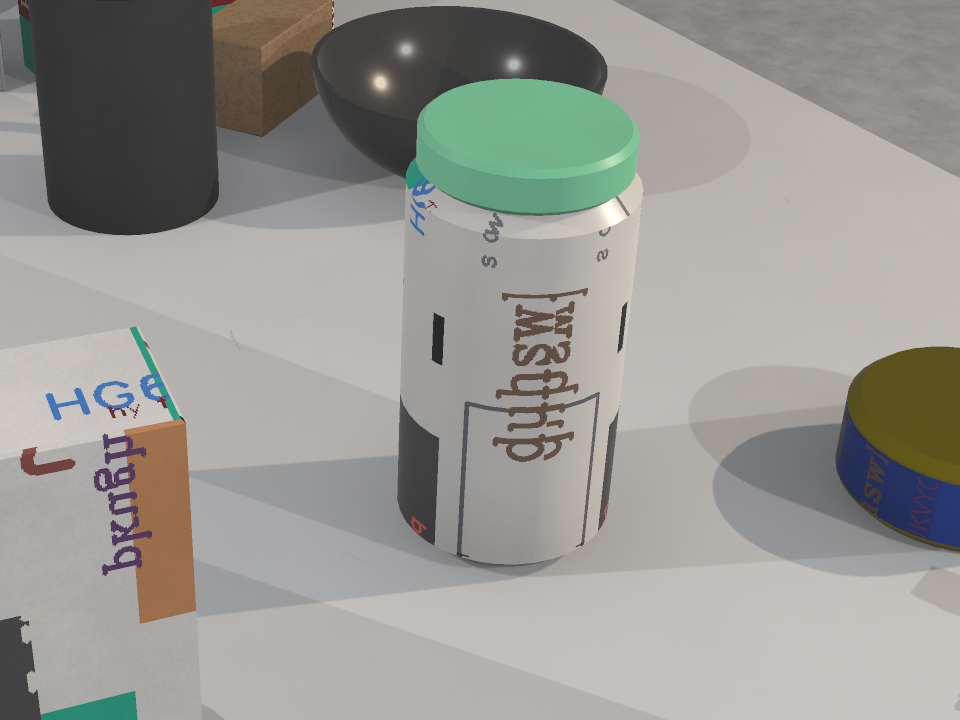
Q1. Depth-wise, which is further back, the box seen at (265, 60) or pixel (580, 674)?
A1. the box seen at (265, 60)

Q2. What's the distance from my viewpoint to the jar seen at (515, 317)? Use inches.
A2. 20.1 in

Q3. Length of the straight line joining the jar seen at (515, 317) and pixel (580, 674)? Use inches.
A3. 4.5 in

